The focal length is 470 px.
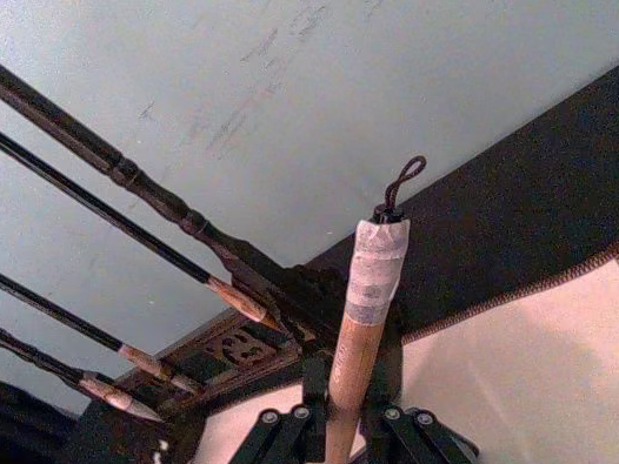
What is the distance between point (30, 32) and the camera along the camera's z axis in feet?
1.221

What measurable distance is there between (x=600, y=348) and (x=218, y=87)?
1.043ft

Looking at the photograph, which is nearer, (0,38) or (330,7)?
(330,7)

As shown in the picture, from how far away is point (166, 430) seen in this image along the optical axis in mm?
425

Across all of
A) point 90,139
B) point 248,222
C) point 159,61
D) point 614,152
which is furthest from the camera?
point 248,222

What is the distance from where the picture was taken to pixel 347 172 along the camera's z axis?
1.359ft

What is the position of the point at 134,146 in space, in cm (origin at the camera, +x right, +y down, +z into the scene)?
(-16.4, -8.1, 43.8)

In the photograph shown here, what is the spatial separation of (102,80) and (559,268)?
373 millimetres

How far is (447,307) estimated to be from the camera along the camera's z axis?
0.973 ft

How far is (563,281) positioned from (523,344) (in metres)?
0.039

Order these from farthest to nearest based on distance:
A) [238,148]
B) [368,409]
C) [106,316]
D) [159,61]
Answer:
[106,316]
[238,148]
[159,61]
[368,409]

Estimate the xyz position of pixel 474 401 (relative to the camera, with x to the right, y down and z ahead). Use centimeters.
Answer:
(8.6, 8.8, 23.9)

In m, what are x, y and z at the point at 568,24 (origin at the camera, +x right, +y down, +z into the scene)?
(0.170, -0.137, 0.295)

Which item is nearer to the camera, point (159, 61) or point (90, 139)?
point (90, 139)

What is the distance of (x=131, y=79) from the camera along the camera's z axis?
38.6 centimetres

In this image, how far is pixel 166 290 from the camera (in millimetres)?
599

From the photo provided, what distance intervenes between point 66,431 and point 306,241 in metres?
0.793

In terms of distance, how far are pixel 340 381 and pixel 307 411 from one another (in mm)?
14

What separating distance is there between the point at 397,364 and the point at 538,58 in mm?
231

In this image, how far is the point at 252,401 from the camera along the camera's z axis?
0.410 metres

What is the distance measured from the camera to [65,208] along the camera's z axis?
521 millimetres

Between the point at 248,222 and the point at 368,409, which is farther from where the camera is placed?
the point at 248,222

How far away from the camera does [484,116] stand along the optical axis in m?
0.352
